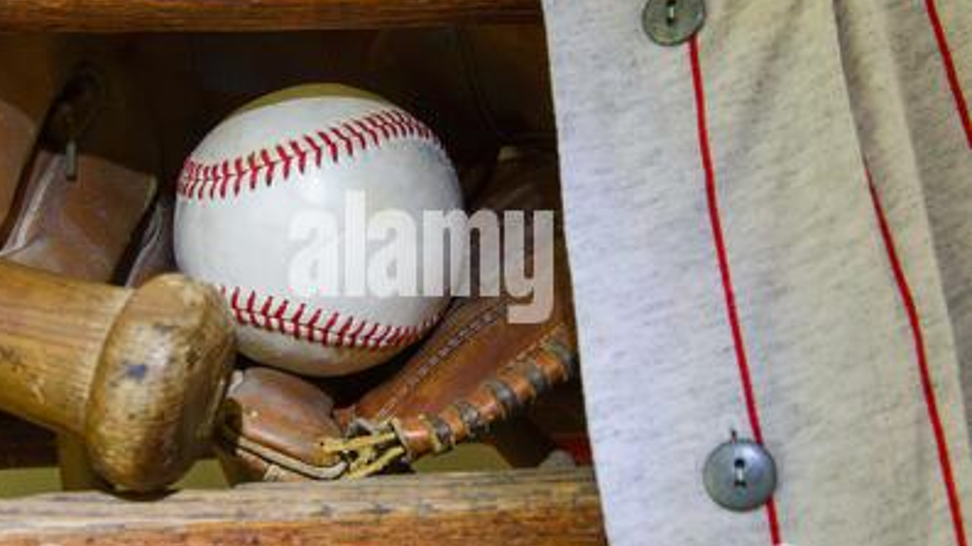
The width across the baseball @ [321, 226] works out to 2.9 inches.
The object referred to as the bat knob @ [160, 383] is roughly 1.9 inches long.
